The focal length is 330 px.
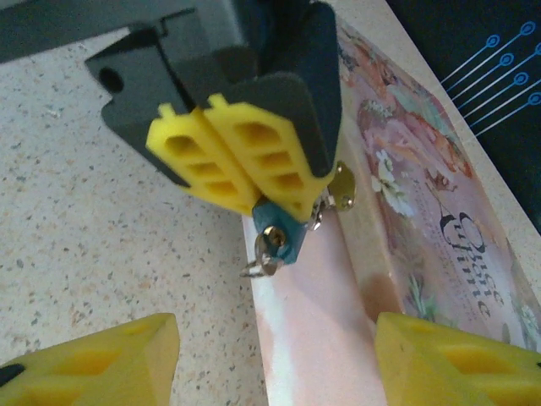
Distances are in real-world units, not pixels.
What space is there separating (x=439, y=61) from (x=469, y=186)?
1.444ft

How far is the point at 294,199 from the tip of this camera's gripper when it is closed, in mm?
40

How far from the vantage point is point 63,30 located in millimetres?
63

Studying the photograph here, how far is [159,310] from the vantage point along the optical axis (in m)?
0.182

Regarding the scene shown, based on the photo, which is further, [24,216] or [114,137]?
[114,137]

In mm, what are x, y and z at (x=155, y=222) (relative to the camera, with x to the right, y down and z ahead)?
(-71, 10, 203)

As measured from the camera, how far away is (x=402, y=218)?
0.144 meters

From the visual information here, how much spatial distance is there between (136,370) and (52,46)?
0.068 meters

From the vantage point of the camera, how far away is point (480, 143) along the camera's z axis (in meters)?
0.538

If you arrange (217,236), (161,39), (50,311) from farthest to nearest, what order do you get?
(217,236) → (50,311) → (161,39)

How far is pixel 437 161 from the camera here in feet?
0.694

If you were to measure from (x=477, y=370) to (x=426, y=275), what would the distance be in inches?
2.59

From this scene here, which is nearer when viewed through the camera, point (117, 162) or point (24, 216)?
point (24, 216)

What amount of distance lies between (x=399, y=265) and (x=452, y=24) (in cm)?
59.2

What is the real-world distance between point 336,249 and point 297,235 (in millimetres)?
24

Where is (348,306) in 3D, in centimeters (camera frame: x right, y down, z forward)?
(2.9, 3.7, 12.3)

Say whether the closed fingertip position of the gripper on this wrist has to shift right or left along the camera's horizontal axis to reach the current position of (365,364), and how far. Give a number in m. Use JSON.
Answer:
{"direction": "right", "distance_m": 0.031}

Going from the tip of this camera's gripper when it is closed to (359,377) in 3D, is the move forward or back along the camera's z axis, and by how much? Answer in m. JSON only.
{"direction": "forward", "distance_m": 0.021}

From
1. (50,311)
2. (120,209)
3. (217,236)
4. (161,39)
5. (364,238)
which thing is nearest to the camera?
(161,39)

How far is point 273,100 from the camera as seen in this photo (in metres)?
0.069

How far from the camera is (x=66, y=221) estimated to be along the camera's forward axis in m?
0.178

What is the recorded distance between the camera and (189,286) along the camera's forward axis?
196 millimetres

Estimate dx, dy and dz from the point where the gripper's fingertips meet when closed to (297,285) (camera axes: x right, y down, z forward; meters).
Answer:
(0.009, -0.002, 0.043)

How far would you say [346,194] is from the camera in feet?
0.444

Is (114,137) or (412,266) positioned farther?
(114,137)

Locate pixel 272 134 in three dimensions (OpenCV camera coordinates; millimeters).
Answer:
(0, -18, 82)

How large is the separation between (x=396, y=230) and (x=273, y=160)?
69mm
